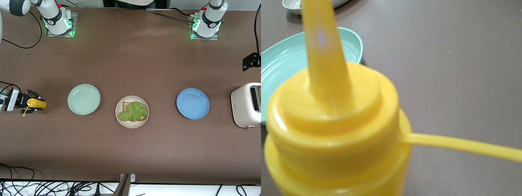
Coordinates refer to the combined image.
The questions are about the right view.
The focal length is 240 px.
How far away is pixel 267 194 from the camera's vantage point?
0.720ft

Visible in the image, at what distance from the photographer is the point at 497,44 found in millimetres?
307

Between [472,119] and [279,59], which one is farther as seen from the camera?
[279,59]

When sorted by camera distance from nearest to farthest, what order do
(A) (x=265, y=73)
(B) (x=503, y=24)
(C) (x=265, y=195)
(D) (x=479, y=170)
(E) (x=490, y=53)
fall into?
1. (D) (x=479, y=170)
2. (C) (x=265, y=195)
3. (E) (x=490, y=53)
4. (B) (x=503, y=24)
5. (A) (x=265, y=73)

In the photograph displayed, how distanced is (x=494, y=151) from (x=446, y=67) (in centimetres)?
12.7

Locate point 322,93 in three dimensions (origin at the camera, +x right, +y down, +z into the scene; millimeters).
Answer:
(-19, -1, 64)

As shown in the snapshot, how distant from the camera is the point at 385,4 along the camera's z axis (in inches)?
18.28

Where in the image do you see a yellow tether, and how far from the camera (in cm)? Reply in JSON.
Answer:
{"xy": [483, 149], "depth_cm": 20.3}

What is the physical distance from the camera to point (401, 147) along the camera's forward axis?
7.4 centimetres

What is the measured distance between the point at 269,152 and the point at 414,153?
0.164 m

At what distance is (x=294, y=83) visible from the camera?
0.070 metres

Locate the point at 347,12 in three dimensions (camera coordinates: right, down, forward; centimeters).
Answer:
(-8.8, -16.8, 47.7)

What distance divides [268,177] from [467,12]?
1.153 feet

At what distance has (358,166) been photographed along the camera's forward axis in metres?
0.065

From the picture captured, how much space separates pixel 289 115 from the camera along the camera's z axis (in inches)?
2.44

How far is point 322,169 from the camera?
6.3cm

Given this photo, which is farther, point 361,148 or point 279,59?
point 279,59

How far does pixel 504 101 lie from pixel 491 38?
4.42 inches
